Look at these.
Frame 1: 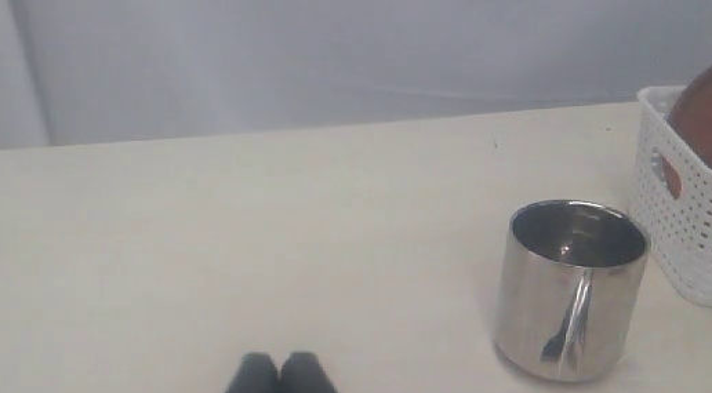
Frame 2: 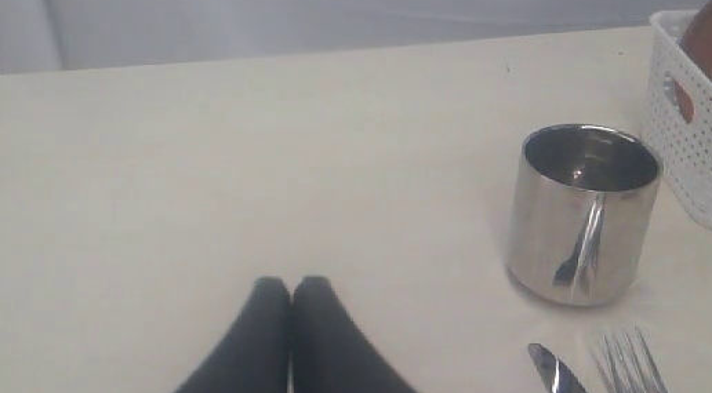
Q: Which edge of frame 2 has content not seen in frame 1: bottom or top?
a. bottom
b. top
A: a. bottom
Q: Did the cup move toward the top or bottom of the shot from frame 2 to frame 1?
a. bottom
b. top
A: a. bottom
